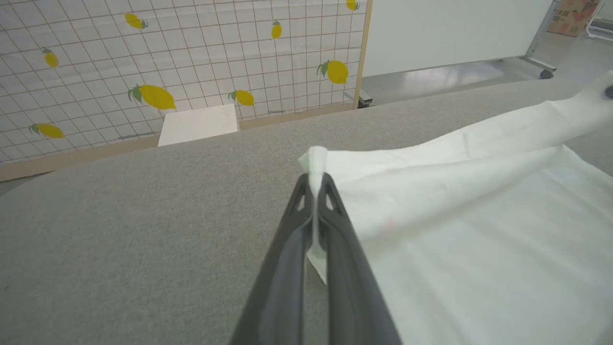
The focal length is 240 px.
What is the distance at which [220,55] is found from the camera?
0.699 metres

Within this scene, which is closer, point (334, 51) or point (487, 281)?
point (487, 281)

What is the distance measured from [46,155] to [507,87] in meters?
1.289

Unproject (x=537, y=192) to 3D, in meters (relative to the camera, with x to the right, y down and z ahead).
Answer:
(0.248, 0.030, 0.241)

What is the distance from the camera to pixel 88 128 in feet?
2.381

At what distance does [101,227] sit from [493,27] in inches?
63.11

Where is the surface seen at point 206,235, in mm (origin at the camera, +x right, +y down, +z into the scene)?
(-92, 66, 218)

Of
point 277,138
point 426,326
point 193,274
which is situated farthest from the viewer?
point 277,138

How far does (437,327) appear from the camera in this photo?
0.162 m

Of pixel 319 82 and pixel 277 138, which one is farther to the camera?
pixel 319 82

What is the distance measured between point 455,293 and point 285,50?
2.466 feet

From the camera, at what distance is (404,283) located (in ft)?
0.601

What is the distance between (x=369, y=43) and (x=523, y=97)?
71.0 centimetres

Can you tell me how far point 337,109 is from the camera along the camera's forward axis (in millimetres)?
956

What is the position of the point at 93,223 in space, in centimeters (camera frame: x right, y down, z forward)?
(-21.8, 6.0, 23.4)

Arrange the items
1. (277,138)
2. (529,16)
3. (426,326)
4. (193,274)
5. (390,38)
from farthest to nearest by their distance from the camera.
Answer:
(529,16) → (390,38) → (277,138) → (193,274) → (426,326)

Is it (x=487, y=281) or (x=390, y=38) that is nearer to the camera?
(x=487, y=281)

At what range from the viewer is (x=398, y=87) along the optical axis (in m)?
1.164

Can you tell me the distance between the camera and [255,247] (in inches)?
8.22

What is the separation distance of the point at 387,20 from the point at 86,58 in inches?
40.31

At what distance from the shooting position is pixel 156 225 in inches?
9.00

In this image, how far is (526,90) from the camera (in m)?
0.430

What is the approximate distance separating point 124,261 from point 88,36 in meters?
0.678
